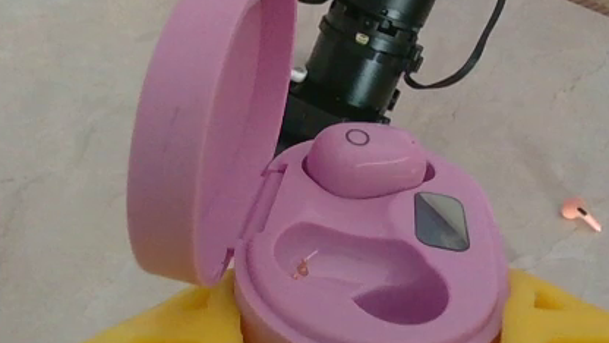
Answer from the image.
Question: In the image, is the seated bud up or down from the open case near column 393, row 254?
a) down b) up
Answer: b) up

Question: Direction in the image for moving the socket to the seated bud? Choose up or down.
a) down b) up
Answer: b) up

